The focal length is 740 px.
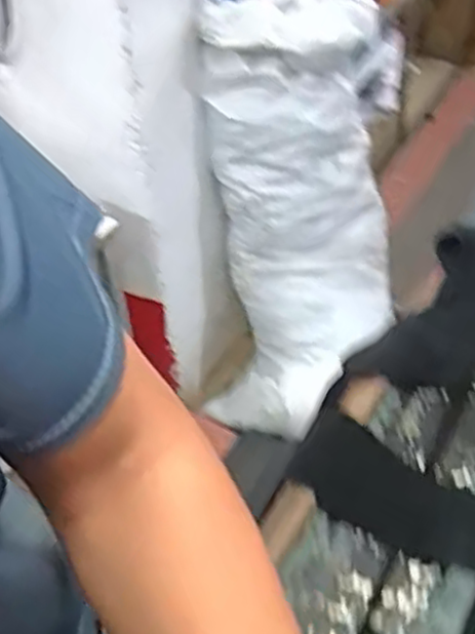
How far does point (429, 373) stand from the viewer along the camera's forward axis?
743 millimetres

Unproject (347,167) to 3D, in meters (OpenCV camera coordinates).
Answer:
(0.255, -0.347, 1.709)

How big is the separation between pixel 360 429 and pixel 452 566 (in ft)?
0.476

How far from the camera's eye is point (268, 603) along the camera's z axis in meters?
0.333

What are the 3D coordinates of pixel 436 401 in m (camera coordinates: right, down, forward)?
(0.188, 0.080, 0.697)

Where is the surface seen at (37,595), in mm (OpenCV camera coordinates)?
(-87, 122, 333)

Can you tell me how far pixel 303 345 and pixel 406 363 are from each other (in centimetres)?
107.6

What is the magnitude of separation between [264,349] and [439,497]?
1.273 metres

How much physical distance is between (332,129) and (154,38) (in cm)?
45.6

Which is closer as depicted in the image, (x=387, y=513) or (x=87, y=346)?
(x=87, y=346)

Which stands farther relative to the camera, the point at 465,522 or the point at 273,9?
the point at 273,9

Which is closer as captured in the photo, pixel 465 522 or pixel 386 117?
pixel 465 522

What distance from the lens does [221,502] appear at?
1.134ft

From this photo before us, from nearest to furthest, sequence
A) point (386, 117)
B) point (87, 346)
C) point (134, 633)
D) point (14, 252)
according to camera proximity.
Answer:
point (14, 252)
point (87, 346)
point (134, 633)
point (386, 117)

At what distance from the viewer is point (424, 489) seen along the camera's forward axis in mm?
619

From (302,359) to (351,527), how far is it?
1.234m

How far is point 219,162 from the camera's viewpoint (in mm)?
1720

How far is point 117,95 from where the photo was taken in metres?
1.480

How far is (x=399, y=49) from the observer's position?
2.529 meters

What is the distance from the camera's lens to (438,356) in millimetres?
741

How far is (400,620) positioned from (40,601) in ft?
1.003

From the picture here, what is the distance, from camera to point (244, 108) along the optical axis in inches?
64.32

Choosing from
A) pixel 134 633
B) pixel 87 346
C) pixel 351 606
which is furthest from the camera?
pixel 351 606
